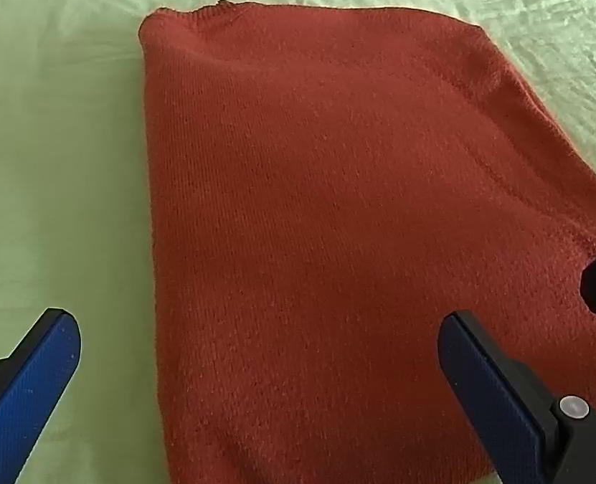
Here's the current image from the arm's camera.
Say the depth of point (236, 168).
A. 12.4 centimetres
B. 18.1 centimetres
B. 18.1 centimetres
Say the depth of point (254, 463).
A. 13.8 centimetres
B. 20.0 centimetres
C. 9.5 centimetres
A. 13.8 centimetres
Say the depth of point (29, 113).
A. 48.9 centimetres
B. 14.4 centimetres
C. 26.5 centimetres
C. 26.5 centimetres
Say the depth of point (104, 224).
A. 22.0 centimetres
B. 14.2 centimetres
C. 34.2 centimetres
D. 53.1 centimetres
A. 22.0 centimetres
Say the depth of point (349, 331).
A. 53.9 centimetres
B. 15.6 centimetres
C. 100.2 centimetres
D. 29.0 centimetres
B. 15.6 centimetres
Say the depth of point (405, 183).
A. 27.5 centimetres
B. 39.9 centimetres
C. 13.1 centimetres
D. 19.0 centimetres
D. 19.0 centimetres
